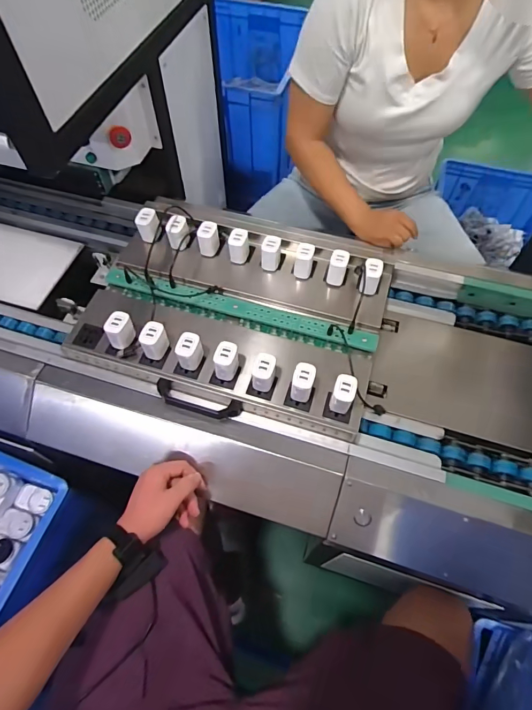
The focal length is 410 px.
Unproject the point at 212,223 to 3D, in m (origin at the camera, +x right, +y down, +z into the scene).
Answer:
(-0.095, -0.235, 0.728)

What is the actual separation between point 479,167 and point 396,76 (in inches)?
39.23

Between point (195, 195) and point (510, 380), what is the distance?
0.849m

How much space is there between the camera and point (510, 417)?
81.6 cm

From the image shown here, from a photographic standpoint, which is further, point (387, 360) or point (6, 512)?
point (387, 360)

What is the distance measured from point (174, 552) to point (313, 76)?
80.7 cm

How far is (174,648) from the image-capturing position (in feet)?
1.734

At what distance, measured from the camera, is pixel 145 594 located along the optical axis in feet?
1.824

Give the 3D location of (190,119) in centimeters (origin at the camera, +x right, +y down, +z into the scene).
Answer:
(-16.9, -52.5, 91.3)

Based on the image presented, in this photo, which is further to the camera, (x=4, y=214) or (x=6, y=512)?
(x=4, y=214)

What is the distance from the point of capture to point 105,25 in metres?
0.595

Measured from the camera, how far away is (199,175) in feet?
3.445

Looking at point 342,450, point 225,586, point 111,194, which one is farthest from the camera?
point 225,586

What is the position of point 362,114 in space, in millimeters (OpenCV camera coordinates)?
(175, -438, 746)

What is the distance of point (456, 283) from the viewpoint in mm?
758

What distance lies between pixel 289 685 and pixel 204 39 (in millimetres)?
1177

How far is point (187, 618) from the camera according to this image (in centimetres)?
55.0

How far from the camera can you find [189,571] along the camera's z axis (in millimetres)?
598

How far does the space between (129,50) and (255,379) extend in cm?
56.6

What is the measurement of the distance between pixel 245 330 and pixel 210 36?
699 mm

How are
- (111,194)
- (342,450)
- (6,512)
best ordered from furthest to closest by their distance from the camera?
(111,194)
(6,512)
(342,450)

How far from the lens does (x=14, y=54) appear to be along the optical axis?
0.477 m

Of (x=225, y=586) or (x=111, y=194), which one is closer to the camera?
(x=111, y=194)
